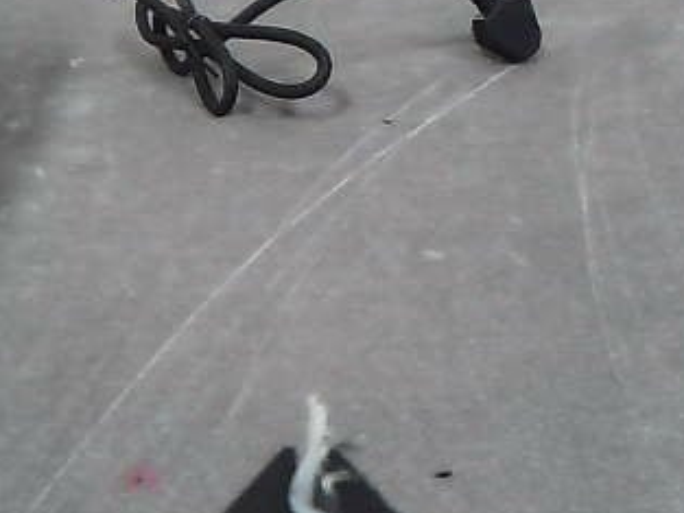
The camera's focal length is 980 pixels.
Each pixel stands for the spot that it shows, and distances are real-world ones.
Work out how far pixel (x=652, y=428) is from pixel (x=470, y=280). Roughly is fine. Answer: 0.09 m
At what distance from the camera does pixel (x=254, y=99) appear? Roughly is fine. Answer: 0.51 m
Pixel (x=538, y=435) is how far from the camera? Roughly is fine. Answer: 0.30 m
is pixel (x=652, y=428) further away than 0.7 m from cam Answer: no
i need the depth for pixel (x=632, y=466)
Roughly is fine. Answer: 0.29 m
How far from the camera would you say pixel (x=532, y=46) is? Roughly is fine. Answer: 0.54 m
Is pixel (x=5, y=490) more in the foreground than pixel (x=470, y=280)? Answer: yes
